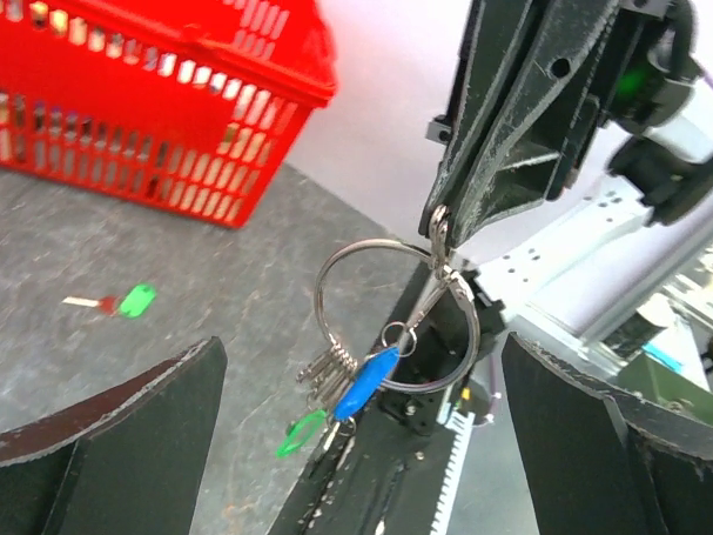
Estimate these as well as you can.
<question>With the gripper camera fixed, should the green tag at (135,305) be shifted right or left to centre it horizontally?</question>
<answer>right</answer>
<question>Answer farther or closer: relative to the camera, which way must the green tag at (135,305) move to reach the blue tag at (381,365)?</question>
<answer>closer</answer>
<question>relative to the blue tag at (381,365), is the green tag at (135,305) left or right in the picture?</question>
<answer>left</answer>
